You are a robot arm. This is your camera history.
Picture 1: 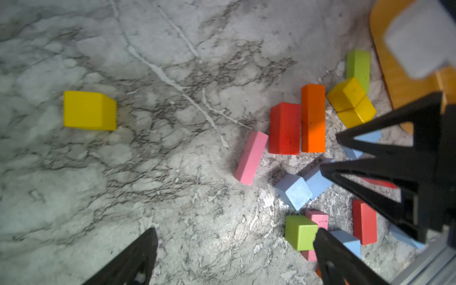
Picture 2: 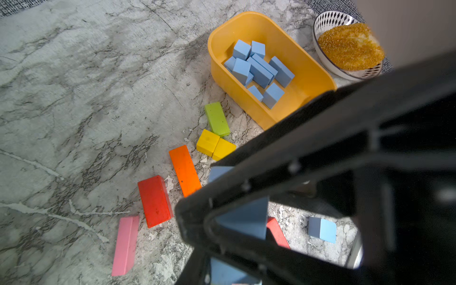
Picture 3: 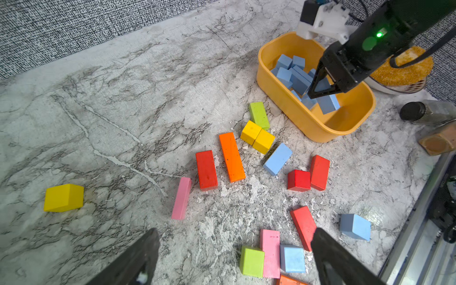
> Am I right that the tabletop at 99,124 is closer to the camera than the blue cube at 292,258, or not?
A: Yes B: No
B: No
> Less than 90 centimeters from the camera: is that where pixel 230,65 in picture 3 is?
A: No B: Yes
B: Yes
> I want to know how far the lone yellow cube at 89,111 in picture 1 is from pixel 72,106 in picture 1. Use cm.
1.3 centimeters.
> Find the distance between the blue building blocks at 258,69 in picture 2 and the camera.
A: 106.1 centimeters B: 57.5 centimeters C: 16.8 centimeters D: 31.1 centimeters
D: 31.1 centimeters
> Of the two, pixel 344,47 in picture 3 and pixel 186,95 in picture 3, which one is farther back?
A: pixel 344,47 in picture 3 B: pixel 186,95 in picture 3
B: pixel 186,95 in picture 3
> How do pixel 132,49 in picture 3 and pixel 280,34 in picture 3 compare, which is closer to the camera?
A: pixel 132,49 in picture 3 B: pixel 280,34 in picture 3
A: pixel 132,49 in picture 3
